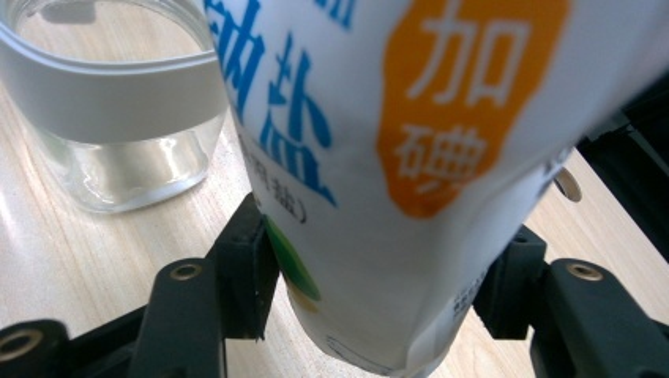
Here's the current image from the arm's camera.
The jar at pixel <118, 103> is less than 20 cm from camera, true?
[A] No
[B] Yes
B
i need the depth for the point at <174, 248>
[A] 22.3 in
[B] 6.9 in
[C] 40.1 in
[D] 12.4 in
B
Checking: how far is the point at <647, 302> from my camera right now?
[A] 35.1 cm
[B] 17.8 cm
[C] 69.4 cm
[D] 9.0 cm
A
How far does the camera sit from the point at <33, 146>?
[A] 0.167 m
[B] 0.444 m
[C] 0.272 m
A
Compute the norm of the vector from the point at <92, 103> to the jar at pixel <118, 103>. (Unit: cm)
0.7 cm
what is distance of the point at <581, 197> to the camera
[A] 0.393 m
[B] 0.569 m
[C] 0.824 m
A
